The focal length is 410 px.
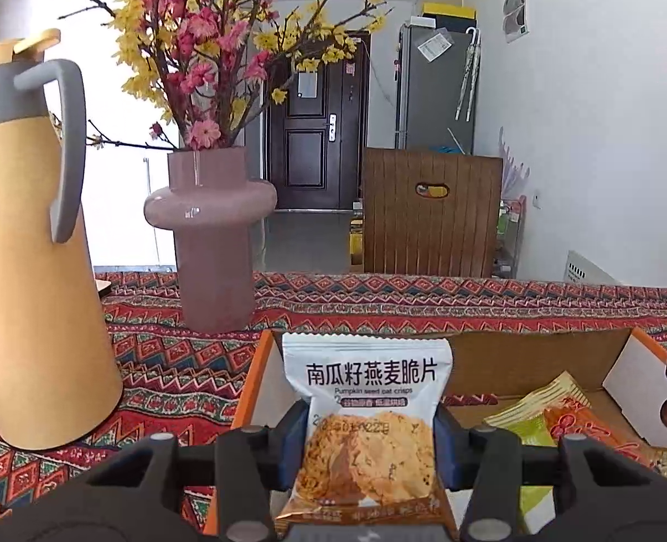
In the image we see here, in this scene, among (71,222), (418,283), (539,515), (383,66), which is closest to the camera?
(539,515)

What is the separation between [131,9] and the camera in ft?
0.768

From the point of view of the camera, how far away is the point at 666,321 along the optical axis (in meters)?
0.464

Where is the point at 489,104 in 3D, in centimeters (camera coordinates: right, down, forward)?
(99.7, -111.7, 243.7)

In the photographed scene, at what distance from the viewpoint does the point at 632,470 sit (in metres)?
0.063

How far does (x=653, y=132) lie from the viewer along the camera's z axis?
884 mm

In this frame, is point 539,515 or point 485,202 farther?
point 485,202

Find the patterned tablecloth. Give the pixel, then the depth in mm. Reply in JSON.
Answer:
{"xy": [430, 294], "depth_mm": 557}

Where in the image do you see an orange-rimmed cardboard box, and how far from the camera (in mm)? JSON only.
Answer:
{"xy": [525, 356], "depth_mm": 312}

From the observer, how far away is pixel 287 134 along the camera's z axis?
4.592m

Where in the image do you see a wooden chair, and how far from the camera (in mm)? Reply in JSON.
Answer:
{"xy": [430, 212], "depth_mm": 1122}

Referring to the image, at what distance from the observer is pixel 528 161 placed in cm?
184.2

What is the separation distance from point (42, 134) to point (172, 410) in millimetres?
243

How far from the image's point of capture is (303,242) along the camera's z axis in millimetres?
3567

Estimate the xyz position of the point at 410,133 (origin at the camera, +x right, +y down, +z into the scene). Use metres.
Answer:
(0.542, -1.010, 2.873)

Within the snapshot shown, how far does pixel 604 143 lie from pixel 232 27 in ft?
4.437

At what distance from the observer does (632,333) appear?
0.299 m

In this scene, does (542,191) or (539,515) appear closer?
(539,515)

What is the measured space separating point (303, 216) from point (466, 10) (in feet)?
8.943

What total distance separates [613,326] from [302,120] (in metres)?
4.529

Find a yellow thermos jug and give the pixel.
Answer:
[15,249]
